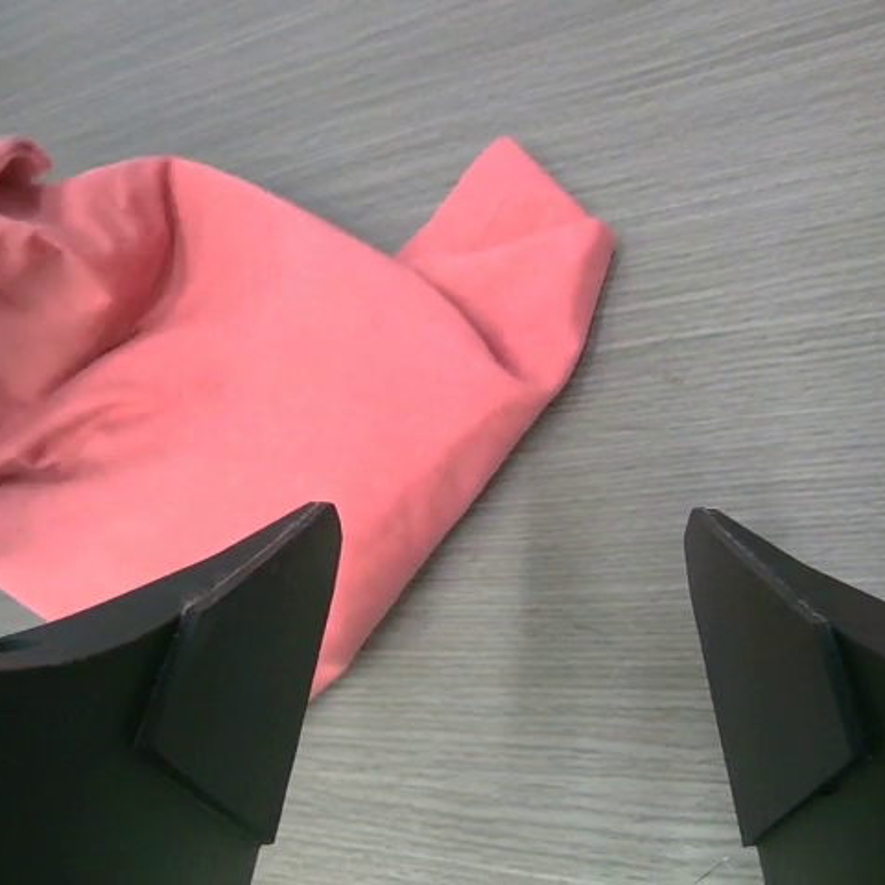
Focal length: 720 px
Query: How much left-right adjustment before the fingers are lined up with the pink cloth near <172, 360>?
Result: 5.6 in left
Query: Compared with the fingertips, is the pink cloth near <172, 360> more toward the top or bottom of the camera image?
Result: top
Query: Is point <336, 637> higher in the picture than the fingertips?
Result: no
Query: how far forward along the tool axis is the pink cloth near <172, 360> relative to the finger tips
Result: 5.3 in
